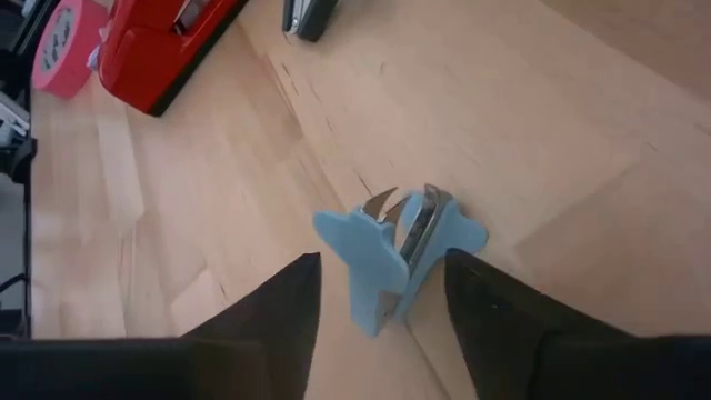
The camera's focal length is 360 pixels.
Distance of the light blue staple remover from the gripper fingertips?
~0.008 m
